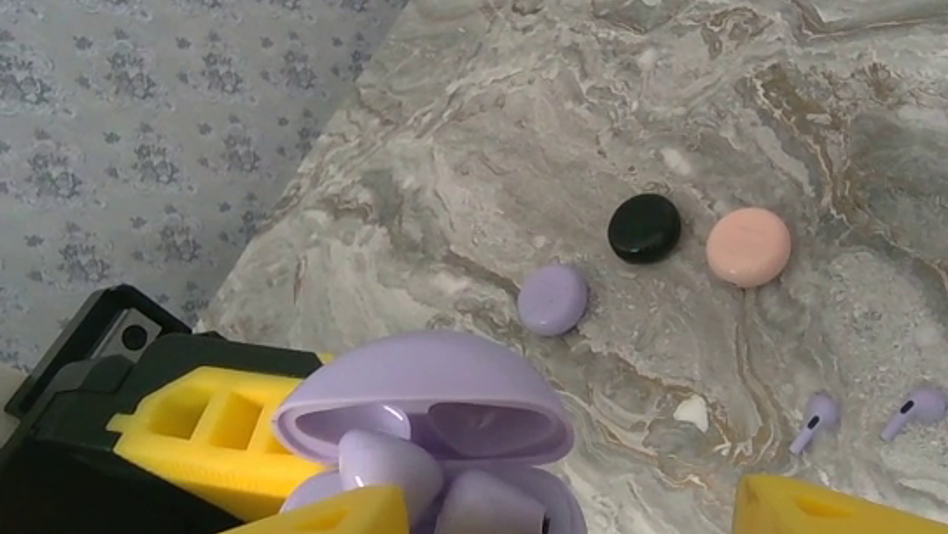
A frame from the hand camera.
In the camera image, which side of the lilac earbud at [927, 405], left or right, is the one nearer the gripper? Format: JSON Answer: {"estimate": "left"}
After a pan to centre the lilac earbud at [927, 405] that goes twice as far as needed, on which side of centre does the lilac earbud at [927, 405] end up, left or right? Format: JSON Answer: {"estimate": "left"}
